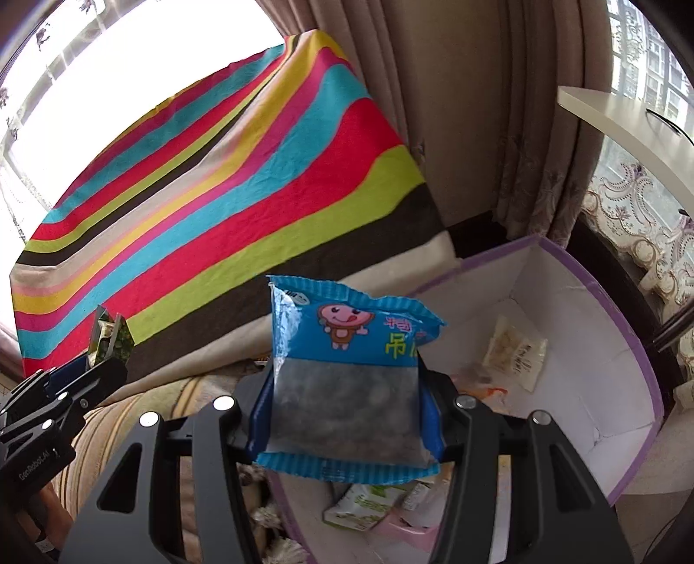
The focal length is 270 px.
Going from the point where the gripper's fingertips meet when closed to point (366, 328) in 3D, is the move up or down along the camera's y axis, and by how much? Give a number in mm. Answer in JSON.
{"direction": "up", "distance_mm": 22}

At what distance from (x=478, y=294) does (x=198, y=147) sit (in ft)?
1.814

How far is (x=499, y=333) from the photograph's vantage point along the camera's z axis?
0.853 feet

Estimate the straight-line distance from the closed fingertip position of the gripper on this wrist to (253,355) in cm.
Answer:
10.0

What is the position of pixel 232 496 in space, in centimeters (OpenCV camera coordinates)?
(-2.5, 4.7, 4.1)

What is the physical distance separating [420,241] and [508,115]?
715 millimetres

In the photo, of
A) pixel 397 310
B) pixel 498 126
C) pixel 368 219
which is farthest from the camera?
pixel 498 126

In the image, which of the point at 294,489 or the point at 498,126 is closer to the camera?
the point at 294,489

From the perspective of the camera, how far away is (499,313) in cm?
29.2

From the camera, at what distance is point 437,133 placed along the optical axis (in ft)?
1.840

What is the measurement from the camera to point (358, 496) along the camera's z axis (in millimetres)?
178

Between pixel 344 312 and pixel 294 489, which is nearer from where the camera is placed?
pixel 344 312

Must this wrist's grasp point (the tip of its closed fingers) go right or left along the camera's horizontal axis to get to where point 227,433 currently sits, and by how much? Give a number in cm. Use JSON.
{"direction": "left", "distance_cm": 3.7}

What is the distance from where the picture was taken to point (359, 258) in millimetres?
208

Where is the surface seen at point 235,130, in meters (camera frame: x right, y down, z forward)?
(-0.181, -0.252, 0.355)

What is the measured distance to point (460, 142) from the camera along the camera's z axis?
60.8cm

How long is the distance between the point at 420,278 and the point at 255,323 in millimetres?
130

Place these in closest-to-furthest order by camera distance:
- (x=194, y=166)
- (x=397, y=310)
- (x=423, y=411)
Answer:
(x=423, y=411), (x=397, y=310), (x=194, y=166)

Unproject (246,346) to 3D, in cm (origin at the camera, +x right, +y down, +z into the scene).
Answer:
(-7.7, 4.7, 19.1)

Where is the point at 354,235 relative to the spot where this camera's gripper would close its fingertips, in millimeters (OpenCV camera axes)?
(5, -78, 93)

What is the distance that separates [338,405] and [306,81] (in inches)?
13.76

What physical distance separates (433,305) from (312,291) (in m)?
0.163

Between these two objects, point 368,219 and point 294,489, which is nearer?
point 294,489

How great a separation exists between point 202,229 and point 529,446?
0.349 meters

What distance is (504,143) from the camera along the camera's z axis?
638mm

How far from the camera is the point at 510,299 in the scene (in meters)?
0.298

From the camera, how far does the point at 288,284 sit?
0.112 meters
